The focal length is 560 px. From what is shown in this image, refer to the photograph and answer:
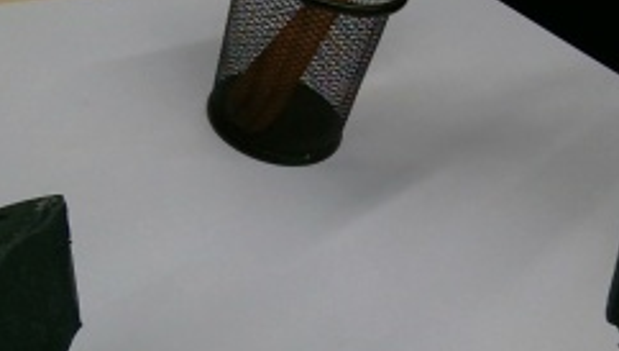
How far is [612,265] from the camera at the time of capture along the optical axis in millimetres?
328

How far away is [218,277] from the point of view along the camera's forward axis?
0.244m

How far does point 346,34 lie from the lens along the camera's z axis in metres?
0.265

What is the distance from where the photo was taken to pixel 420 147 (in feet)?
1.198

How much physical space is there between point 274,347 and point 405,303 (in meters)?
0.071

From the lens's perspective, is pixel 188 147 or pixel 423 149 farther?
pixel 423 149

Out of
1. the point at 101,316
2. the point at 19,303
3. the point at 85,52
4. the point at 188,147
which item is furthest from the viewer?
the point at 85,52

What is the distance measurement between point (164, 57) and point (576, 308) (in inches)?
11.25

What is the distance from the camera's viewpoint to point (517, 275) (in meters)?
0.299

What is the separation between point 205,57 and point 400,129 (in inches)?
5.41

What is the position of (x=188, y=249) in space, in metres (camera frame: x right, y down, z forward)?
(-0.055, 0.034, 0.251)

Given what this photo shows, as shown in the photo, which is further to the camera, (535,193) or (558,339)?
(535,193)

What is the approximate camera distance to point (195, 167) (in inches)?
11.50

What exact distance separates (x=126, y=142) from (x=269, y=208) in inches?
3.28

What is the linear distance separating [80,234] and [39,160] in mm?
51

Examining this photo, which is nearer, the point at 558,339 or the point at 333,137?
the point at 558,339

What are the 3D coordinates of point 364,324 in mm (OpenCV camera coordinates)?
(25, 67, 247)

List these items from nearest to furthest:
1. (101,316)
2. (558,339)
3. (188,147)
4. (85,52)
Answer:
(101,316), (558,339), (188,147), (85,52)

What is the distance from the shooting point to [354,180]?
320 mm

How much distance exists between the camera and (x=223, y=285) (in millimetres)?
241

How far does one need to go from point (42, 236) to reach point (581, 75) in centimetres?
54.6

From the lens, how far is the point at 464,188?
1.131 feet

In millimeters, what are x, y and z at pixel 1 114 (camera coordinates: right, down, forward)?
(-156, -31, 282)
